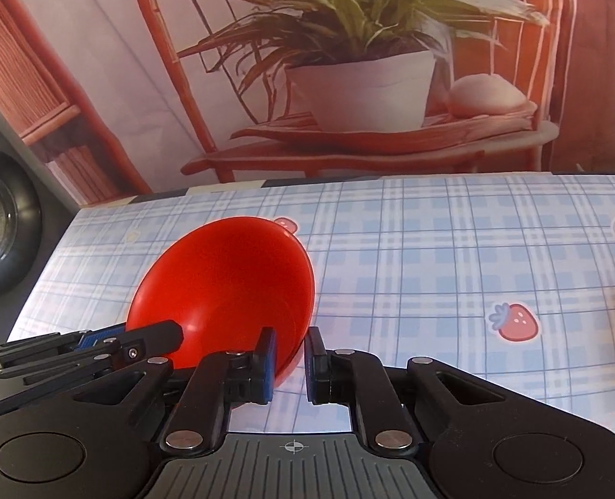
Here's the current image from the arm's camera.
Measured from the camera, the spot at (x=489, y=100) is 30.7 cm away.
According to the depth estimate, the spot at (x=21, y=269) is 91.4 cm from the camera.
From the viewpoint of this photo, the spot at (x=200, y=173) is 45.2 cm away.
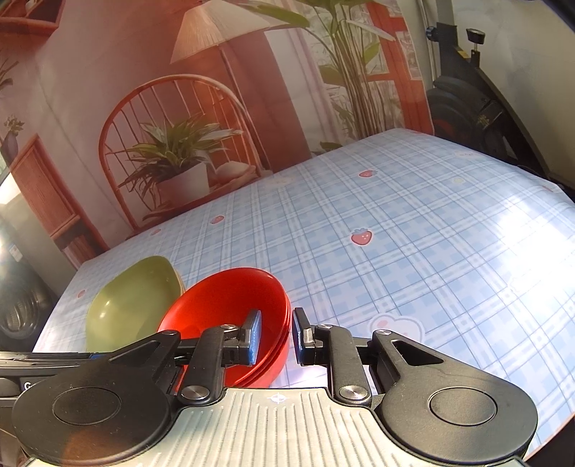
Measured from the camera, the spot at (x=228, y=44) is 47.8 cm away.
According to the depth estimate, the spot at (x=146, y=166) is 61.3 cm from the camera.
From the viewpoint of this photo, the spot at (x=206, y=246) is 41.5 cm away.
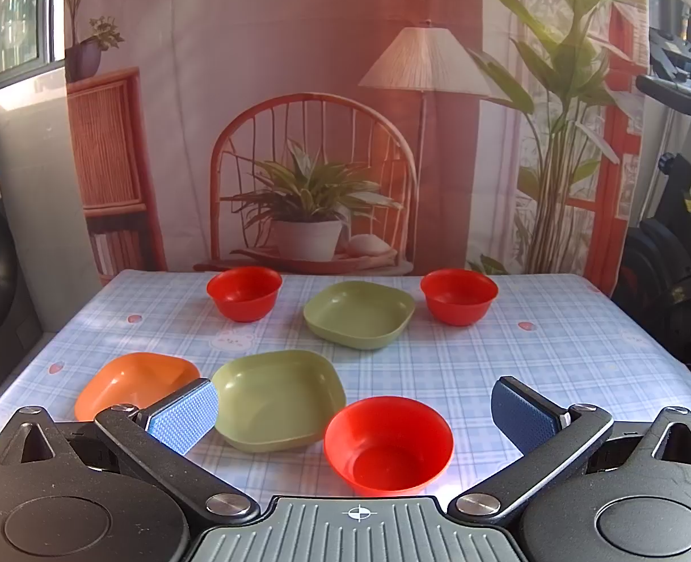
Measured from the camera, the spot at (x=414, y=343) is 58.2 cm away.
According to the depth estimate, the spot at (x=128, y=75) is 70.2 cm from the camera.
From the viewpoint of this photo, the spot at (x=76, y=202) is 119.6 cm away.
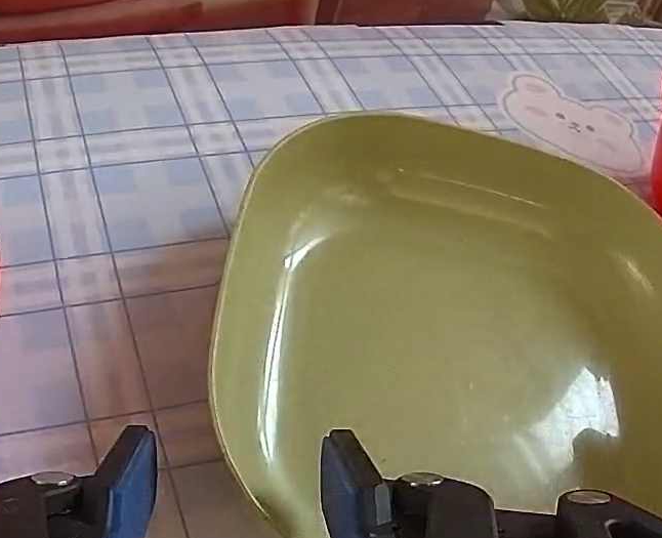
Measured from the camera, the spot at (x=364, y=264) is 20.1 cm away.
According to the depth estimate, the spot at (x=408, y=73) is 28.0 cm from the camera.
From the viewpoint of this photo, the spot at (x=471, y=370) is 19.2 cm away.
